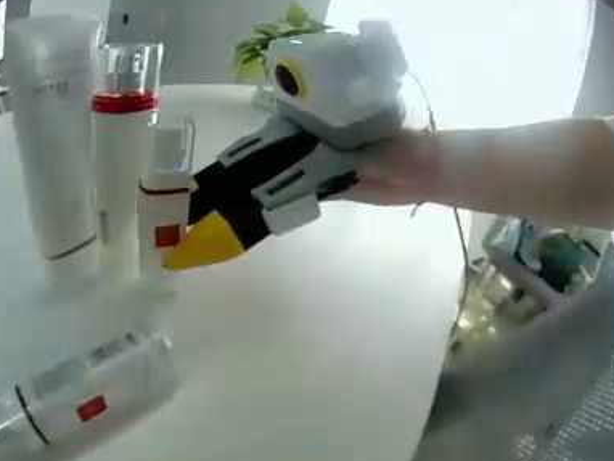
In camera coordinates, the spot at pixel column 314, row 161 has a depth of 20.9 cm.
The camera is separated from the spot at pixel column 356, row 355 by 21.9 cm.
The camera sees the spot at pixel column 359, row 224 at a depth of 40.6 cm.
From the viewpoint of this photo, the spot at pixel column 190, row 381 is 16.5 cm away.
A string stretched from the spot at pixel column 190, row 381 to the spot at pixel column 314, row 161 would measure 14.9 cm.
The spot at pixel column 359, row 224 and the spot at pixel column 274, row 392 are 26.4 cm apart.
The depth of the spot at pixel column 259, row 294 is 24.6 cm.
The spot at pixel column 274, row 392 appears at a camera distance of 17.5 cm.
